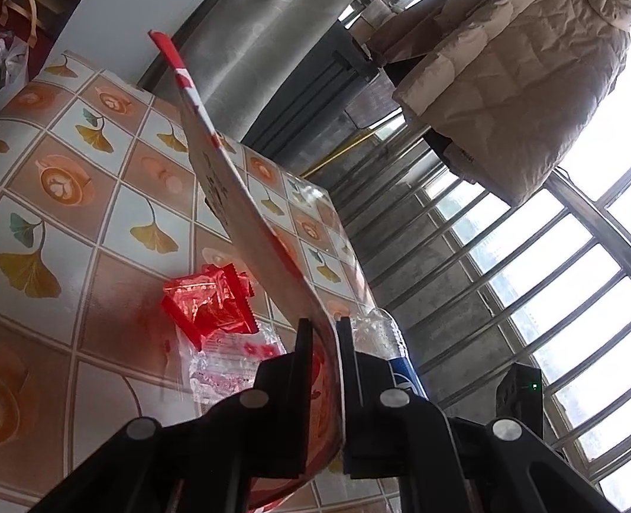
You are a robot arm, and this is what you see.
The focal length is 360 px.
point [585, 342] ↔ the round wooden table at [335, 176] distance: not in frame
point [186, 397]/point [447, 126] farther from lens: point [447, 126]
table pixel: [28, 160]
